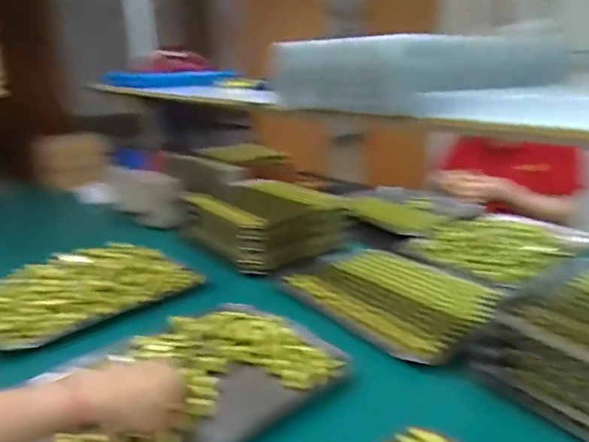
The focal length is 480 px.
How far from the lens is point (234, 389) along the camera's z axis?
649mm

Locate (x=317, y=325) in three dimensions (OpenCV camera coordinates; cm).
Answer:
(3.7, 16.6, 75.9)

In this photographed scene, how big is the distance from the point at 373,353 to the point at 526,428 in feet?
0.693

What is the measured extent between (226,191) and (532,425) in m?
0.966

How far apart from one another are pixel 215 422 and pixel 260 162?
1.380 metres

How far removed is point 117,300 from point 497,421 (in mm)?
643

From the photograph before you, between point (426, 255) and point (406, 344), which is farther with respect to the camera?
point (426, 255)

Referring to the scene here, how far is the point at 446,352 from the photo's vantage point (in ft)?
2.161

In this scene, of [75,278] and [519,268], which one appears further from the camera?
[519,268]

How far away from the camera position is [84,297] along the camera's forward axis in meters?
0.828

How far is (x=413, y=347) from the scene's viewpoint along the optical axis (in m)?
0.694

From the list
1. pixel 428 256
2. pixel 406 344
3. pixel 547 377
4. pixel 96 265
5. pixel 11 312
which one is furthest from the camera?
pixel 428 256

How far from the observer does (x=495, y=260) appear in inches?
38.57

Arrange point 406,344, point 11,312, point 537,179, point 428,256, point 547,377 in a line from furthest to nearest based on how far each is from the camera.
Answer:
point 537,179 > point 428,256 > point 11,312 > point 406,344 > point 547,377

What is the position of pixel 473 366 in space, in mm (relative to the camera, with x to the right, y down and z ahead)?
(236, 192, 629)

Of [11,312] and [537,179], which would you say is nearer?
[11,312]

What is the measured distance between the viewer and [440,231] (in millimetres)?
1091

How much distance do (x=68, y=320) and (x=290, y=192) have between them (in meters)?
0.664

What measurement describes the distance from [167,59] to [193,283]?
0.771 metres

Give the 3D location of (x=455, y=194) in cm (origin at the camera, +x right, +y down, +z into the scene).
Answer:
(47.8, -7.7, 142.3)

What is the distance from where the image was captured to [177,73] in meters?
1.370

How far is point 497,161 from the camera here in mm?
1403

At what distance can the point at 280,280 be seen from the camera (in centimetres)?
91.3
